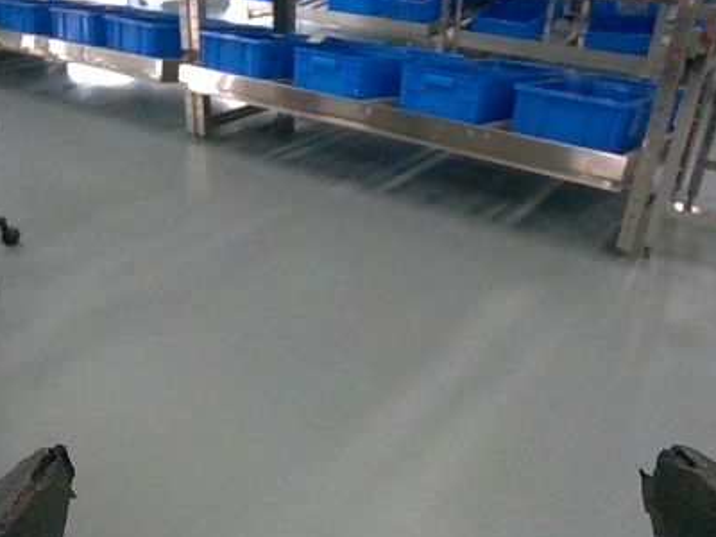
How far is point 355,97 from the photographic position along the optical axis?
2679 millimetres

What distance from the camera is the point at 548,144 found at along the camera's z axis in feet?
7.68

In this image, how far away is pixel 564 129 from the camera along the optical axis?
2325 mm

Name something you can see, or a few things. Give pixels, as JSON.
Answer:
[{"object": "bottom shelf", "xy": [421, 127]}]

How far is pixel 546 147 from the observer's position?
2348 mm

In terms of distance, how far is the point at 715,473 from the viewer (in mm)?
95

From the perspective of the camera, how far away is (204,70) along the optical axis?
3.04m

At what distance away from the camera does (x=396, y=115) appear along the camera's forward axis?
260.2cm

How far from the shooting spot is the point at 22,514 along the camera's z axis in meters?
0.08

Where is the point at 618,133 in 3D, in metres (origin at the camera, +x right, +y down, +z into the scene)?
(0.769, -0.400, 2.245)
